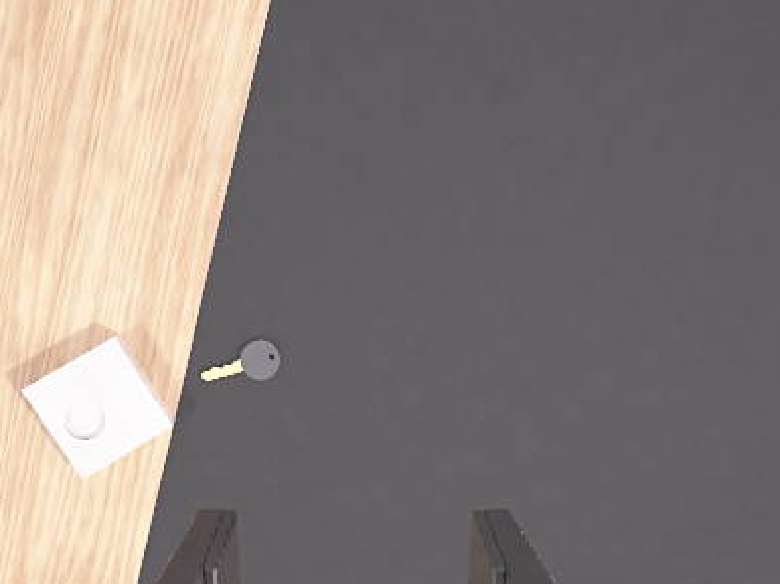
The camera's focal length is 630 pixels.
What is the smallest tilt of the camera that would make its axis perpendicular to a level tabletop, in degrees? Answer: 14°
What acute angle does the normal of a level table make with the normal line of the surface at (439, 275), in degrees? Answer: 0°
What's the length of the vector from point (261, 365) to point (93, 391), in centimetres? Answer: 10.2 centimeters
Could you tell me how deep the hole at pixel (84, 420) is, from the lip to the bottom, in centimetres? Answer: 0.3 centimeters
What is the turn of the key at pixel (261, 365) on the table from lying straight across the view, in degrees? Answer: 31°
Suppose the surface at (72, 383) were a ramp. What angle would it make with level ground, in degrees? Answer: 0°
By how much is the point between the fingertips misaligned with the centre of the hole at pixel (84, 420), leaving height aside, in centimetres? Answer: 11.7 centimeters
